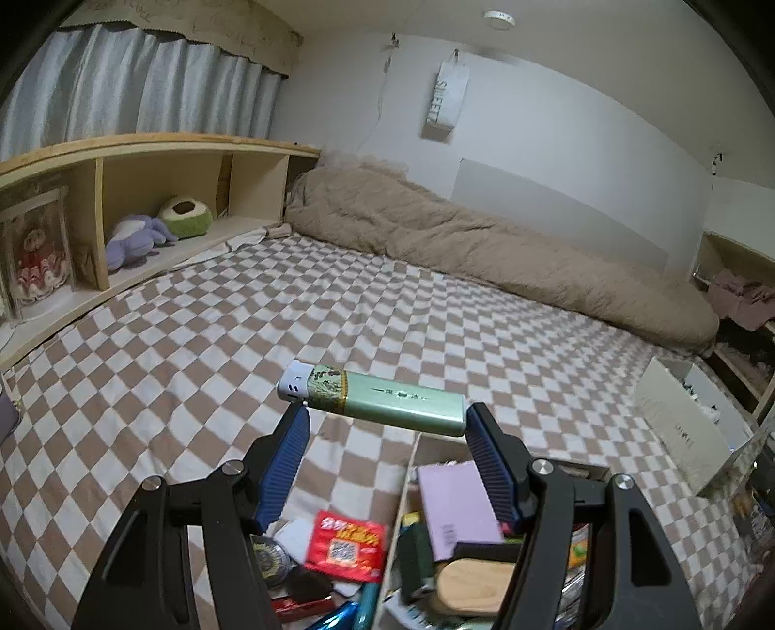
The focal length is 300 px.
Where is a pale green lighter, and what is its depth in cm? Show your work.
Location: (373, 398)
Opposite edges: (368, 421), (378, 377)
Span in pixels = √((378 − 368)² + (421 − 377)²) = 45 px
Physical span ≈ 1.9 cm
Depth = focal length × physical span / span in pixels = 300 × 1.9 / 45 = 12.7 cm
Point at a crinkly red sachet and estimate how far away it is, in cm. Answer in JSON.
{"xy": [347, 545], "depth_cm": 20.5}
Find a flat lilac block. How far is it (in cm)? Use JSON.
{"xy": [458, 504], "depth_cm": 22.5}
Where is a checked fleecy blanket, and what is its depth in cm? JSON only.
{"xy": [218, 339], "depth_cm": 40.5}
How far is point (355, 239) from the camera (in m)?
0.917
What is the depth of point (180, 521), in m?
0.055
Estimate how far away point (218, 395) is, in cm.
32.0
